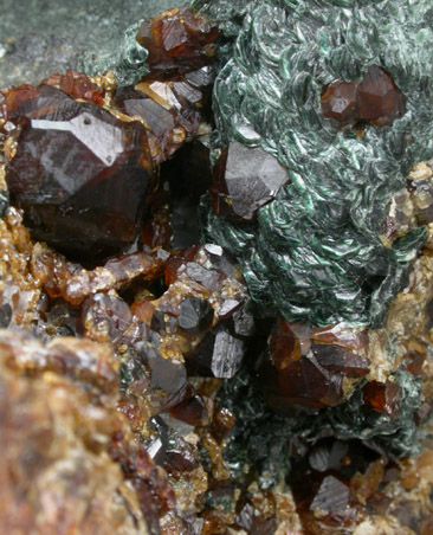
- Work out how far the dark red garnet crystal located at [79, 174] is from the camera's viewpoint. (in millimetres)
- 54 mm
- At what distance from the camera does the point at [224, 92] appear in millimetres?
- 58 mm
- The point at [414, 291]: less than 140 mm from camera? Yes or no?
- Yes
- distance camera the point at [73, 192]
(in millimetres)
- 54 mm
- camera to the point at [238, 15] distance pls
(in millimetres)
- 59 mm
